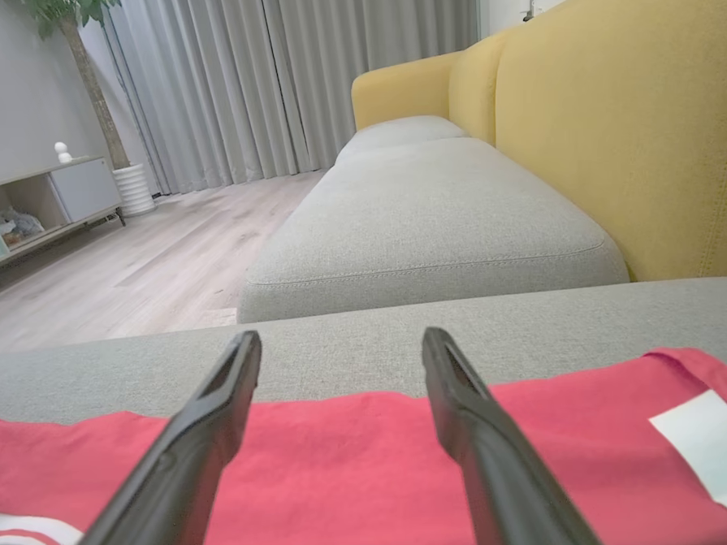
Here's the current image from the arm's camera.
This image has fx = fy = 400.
From the lens, the surface at (703, 533) is about 0.12 m away.
Along the camera's viewing axis, the surface at (45, 238) is 2.15 m out.
The surface at (127, 92) sits 3.41 m from the camera.
Checking the surface at (3, 194) against the surface at (99, 322), the one with less depth is the surface at (99, 322).
